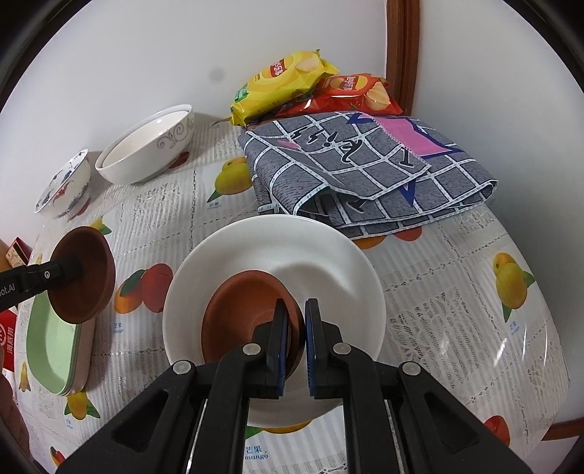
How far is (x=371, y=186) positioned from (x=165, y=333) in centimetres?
20.0

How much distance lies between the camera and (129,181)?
268 millimetres

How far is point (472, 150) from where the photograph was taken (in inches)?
12.07

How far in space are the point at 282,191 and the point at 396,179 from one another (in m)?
0.119

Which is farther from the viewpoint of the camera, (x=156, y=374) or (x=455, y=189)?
(x=455, y=189)

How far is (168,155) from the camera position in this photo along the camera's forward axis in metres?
0.272

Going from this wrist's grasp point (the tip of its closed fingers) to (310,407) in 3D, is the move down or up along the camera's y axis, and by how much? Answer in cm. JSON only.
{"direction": "down", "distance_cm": 3.6}

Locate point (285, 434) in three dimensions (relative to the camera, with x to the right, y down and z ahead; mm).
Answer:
(-8, 128, 115)

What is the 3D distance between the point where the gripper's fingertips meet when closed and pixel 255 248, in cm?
5.1

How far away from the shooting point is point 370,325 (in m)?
0.106

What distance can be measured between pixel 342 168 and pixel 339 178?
23mm

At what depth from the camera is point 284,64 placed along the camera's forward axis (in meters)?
0.275

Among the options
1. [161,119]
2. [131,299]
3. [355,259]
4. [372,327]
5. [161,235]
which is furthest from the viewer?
[161,119]

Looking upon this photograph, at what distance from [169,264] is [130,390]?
13.5cm

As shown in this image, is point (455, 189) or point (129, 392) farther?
point (455, 189)

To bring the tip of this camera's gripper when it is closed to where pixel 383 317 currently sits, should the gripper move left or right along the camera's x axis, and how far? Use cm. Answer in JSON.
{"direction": "right", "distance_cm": 4.2}

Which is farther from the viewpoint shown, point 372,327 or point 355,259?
point 355,259

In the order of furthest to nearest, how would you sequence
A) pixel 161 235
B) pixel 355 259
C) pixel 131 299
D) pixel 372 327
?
pixel 161 235 > pixel 131 299 > pixel 355 259 > pixel 372 327

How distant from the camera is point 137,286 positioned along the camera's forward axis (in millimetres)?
189

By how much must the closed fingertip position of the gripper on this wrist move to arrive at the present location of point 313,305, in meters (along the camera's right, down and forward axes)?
(0.007, -0.009, -0.022)

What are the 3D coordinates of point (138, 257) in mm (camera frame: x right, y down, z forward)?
(-179, 10, 210)

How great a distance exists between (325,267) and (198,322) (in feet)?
0.289

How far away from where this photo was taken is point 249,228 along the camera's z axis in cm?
14.5

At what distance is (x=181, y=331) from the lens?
4.42 inches

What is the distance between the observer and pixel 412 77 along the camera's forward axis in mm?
351

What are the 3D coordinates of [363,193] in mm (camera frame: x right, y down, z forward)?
(59, -49, 190)

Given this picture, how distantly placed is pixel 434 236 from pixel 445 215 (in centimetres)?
2.9
